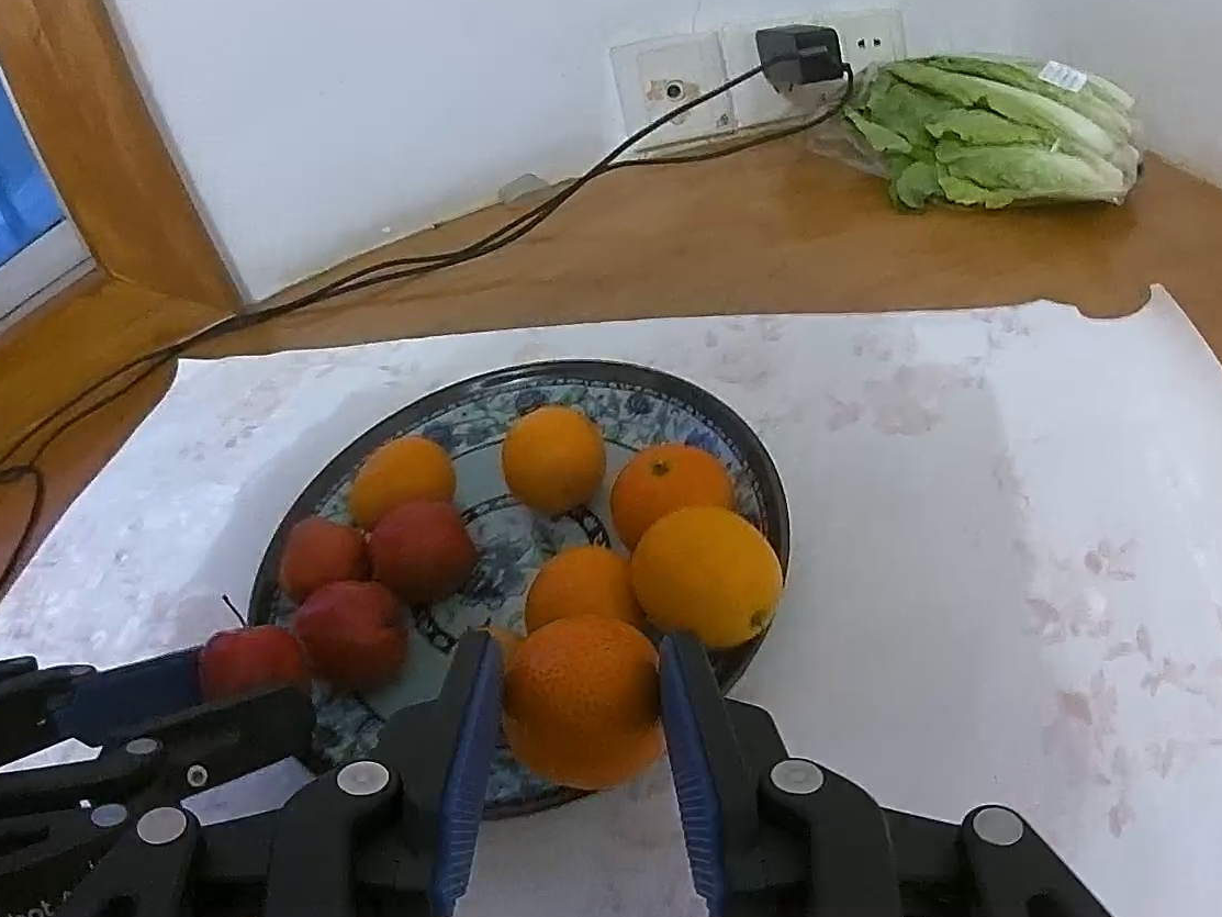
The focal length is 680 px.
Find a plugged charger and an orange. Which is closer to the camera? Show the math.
Plugged charger: pixel (799, 53), depth ≈ 38.9 cm
Orange: pixel (671, 474), depth ≈ 18.6 cm
Compare the depths: 18.6 < 38.9
Closer to the camera: orange
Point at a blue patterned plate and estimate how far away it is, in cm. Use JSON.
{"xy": [640, 410], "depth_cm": 24.4}
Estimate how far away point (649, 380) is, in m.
0.245
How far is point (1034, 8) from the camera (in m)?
0.413
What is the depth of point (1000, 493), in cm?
18.9
